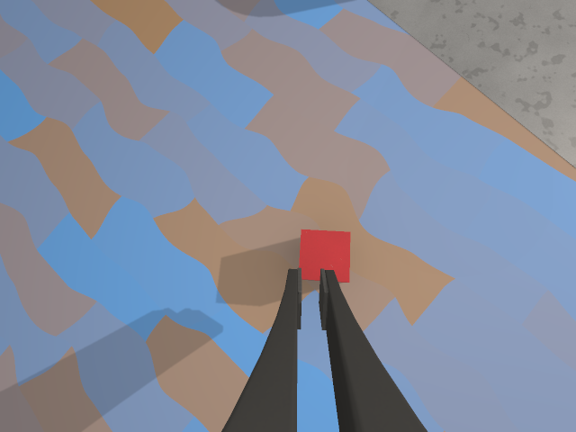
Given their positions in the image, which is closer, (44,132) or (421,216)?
(421,216)

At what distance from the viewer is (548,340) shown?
0.13m

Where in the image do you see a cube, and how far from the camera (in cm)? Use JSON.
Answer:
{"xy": [325, 254], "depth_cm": 12.9}

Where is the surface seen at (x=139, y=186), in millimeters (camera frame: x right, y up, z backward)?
(-89, 18, -169)

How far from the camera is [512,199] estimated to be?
15.1 cm

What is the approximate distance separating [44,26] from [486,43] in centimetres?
30.2

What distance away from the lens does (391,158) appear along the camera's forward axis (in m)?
0.16

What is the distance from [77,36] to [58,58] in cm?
2.1

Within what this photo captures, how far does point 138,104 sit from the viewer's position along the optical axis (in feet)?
0.60

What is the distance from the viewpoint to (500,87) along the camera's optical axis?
16.6cm

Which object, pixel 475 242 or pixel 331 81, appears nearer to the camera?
pixel 475 242

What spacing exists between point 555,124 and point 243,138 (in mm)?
178

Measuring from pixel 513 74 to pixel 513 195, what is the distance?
76mm

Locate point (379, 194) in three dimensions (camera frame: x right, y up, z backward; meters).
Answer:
(0.051, 0.012, -0.157)

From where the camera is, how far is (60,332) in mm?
152

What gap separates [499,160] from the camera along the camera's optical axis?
0.512 ft

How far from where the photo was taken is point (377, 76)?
17.4 cm
